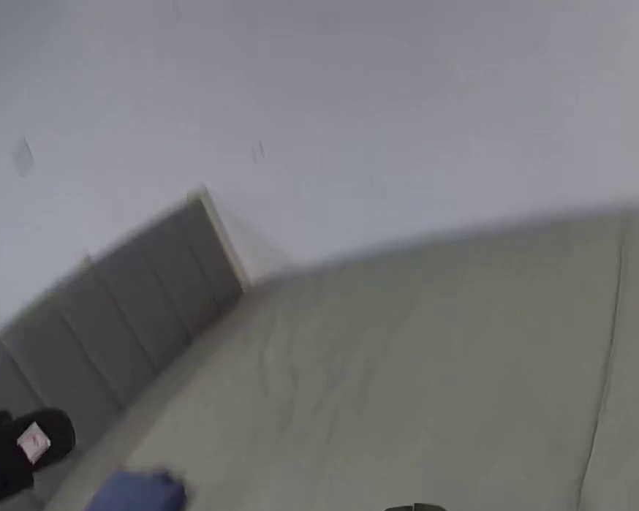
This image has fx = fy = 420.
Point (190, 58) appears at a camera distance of 1.26 m.
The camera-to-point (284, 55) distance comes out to 1.14 m.
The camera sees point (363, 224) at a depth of 1.25 m.
